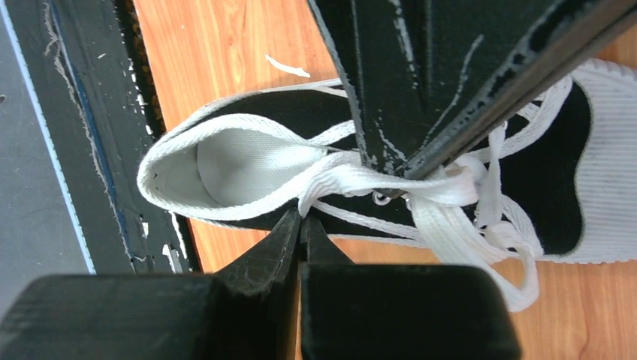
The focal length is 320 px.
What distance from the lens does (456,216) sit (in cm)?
9.2

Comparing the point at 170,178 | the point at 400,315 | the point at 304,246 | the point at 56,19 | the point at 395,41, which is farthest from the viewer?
the point at 56,19

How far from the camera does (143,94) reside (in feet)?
0.83

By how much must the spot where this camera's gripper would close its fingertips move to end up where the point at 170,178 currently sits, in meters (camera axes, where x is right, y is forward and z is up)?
(-0.067, 0.012, 0.018)

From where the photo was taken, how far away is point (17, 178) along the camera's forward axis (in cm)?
32.6

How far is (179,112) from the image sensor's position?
24.1 cm

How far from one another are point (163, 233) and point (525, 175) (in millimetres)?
262

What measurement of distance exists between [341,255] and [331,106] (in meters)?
0.07

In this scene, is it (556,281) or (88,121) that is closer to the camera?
(556,281)

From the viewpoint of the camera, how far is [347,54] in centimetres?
7.7

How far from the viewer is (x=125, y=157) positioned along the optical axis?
0.27 m

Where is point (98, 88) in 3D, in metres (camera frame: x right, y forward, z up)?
(-0.180, 0.265, 0.074)

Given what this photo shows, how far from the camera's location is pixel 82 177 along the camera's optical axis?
0.953 feet

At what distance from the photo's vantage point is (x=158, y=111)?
0.26m

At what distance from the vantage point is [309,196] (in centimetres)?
12.8

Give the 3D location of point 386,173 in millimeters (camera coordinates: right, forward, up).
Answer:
(20, 92, 1)

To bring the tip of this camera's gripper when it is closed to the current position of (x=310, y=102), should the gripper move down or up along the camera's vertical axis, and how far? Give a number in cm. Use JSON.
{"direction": "up", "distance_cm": 5.1}

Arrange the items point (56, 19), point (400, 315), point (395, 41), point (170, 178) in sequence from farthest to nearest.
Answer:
1. point (56, 19)
2. point (170, 178)
3. point (395, 41)
4. point (400, 315)

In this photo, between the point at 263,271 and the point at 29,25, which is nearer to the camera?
the point at 263,271

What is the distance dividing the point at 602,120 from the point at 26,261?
498 millimetres

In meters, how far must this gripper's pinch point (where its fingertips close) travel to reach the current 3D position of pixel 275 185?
0.04

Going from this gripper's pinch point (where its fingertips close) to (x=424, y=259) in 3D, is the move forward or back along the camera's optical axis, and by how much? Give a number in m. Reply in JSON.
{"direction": "forward", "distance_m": 0.047}

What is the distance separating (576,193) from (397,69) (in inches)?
4.28

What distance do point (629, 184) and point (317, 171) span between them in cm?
11.8

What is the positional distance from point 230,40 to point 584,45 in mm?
206

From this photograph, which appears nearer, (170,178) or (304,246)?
(304,246)

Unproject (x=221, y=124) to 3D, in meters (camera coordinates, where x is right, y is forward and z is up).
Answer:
(-0.040, 0.136, 0.023)
